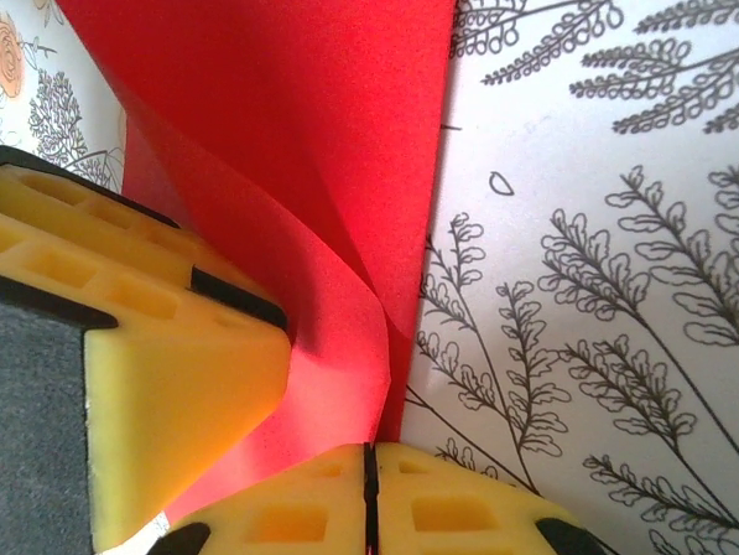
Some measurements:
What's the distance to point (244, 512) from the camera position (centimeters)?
6.5 cm from the camera.
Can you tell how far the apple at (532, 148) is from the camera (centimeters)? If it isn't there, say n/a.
n/a
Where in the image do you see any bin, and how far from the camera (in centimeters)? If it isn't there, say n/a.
n/a
